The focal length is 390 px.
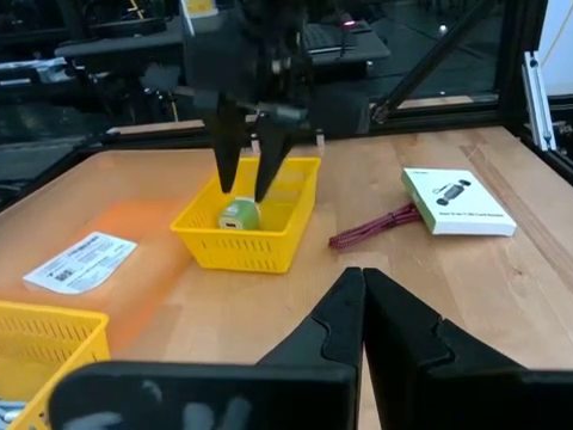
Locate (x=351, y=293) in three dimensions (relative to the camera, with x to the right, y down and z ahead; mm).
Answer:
(15, 17, 85)

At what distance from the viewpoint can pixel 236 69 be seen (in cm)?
26.2

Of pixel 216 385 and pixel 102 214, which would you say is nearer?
pixel 216 385

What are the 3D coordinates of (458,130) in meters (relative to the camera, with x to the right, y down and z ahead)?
(0.278, -0.135, 0.603)

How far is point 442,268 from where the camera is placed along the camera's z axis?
13.28 inches

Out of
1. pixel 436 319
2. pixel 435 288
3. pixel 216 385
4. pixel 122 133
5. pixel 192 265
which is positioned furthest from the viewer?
pixel 122 133

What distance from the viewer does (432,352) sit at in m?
0.059

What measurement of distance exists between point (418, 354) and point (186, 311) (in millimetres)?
304

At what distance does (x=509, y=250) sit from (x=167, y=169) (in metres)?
0.400

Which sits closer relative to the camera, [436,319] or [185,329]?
[436,319]

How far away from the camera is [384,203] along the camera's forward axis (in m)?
0.445

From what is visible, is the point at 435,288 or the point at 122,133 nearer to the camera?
the point at 435,288

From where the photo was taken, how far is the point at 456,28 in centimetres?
52.9

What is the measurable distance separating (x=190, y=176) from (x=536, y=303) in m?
0.395

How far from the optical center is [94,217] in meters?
0.497

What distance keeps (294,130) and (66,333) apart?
22.0cm

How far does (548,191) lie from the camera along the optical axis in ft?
1.376

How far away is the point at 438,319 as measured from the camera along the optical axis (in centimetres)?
7.1

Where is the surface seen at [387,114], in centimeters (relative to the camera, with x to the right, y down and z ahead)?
(16.3, -16.3, 61.4)

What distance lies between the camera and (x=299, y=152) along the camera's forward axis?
607 mm

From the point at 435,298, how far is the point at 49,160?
3.466m

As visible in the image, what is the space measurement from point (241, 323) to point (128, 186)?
30.0 cm

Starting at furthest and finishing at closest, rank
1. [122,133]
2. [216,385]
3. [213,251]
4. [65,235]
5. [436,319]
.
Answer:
1. [122,133]
2. [65,235]
3. [213,251]
4. [436,319]
5. [216,385]
